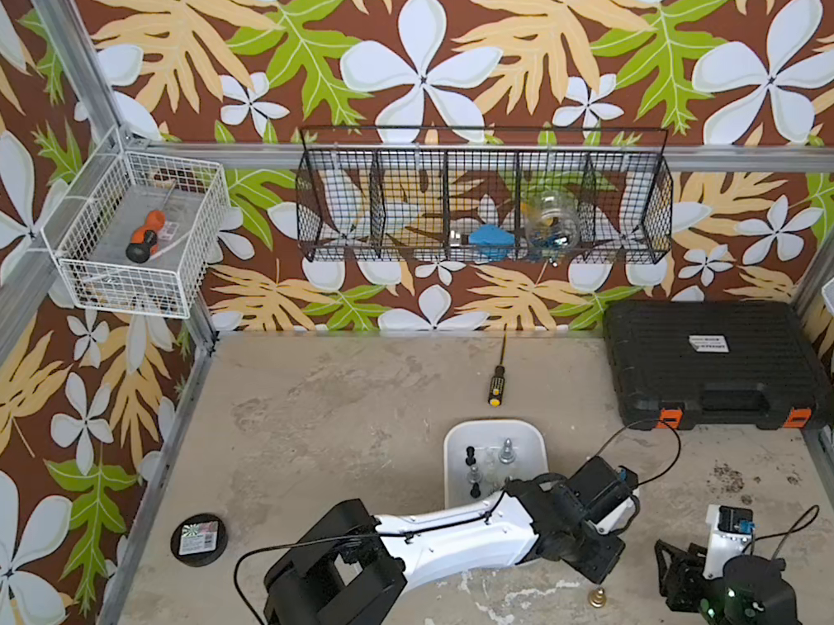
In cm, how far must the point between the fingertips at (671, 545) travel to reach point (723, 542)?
11.2
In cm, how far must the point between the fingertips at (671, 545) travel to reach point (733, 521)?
14.0
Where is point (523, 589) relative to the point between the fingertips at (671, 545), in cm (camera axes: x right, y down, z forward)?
-20.0, 8.2, 6.2
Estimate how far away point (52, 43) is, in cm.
80.8
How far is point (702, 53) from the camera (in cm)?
84.8
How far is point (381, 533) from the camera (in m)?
0.517
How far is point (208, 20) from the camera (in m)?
0.817
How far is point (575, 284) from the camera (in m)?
1.179
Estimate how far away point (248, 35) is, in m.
0.832
